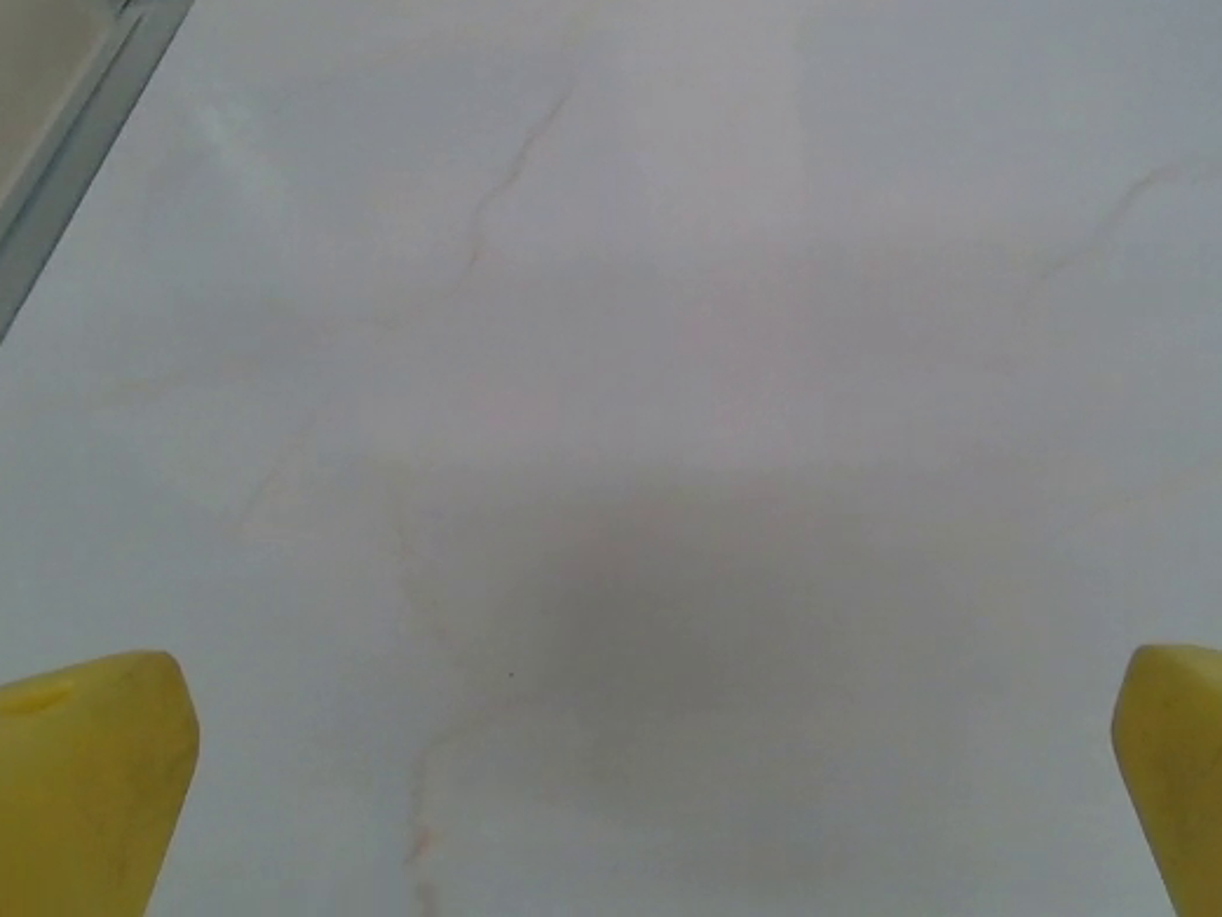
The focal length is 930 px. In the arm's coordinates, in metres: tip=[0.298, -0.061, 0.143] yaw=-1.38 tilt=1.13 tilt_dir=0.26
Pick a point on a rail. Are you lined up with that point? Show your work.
Rail: pixel (26, 214)
Spot straight below the gripper: (740, 894)
Offset right in the image ≈ -0.311 m
Offset up in the image ≈ 0.282 m
Image right, in the arm's axes = (cos(yaw), sin(yaw)) = (cos(-1.38), sin(-1.38)) = (0.190, -0.982)
Image up, in the arm's axes = (-sin(yaw), cos(yaw)) = (0.982, 0.190)
Move = offset right · image right + offset up · image up = -0.311 · (0.190, -0.982) + 0.282 · (0.982, 0.190) = (0.218, 0.359) m
Target = tip + move = (0.298, -0.061) + (0.218, 0.359) = (0.516, 0.298) m
Length of the move = √(0.218² + 0.359²) = 0.420 m
Lined up (within 0.02 m)? 0.420 ≥ 0.02, so no
